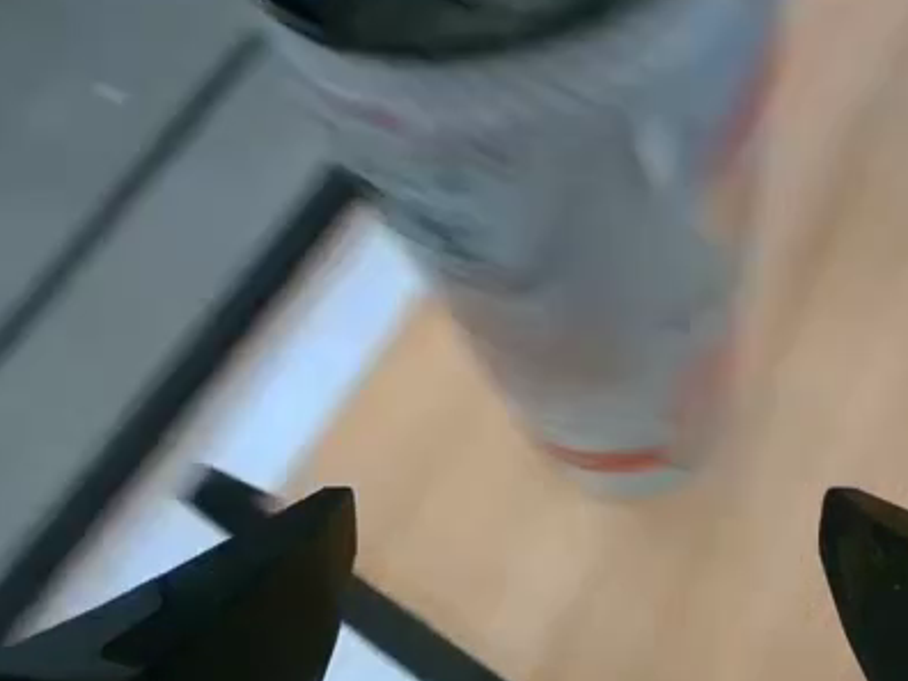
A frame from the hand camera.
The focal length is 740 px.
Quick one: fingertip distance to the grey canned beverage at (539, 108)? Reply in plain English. The gap from the gripper tips to the grey canned beverage at (539, 108) is around 0.060 m.
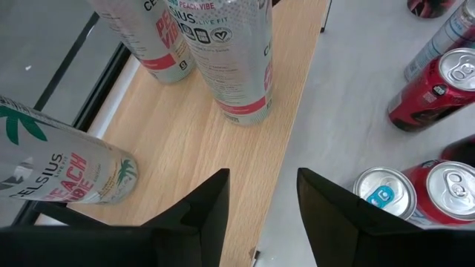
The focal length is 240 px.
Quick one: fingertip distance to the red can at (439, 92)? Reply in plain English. The gap from the gripper tips to the red can at (439, 92) is around 0.275 m.
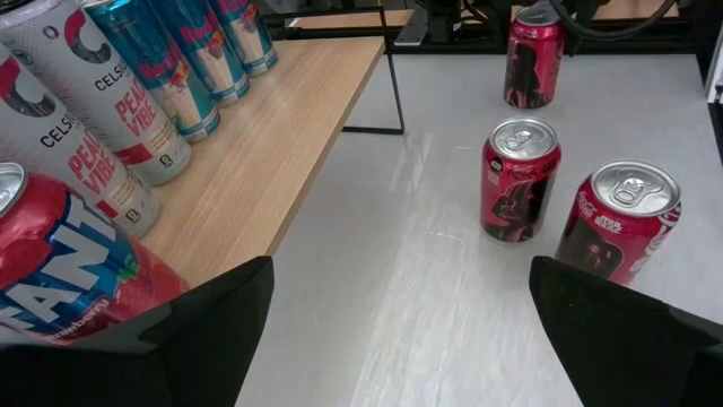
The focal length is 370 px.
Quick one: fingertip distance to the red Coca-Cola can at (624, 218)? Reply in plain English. The gap from the gripper tips to the red Coca-Cola can at (624, 218) is around 0.222 m.
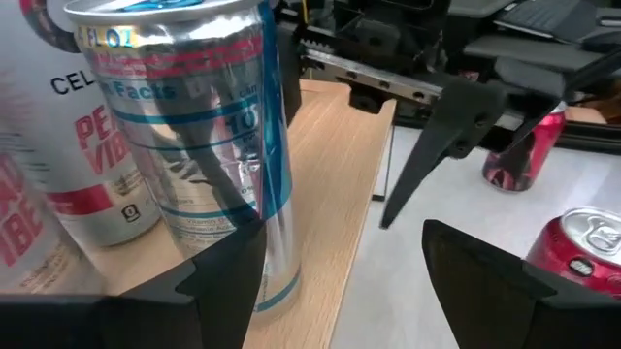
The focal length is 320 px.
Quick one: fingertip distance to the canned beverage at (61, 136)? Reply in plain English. The gap from the gripper tips to the canned beverage at (61, 136) is around 0.133 m.
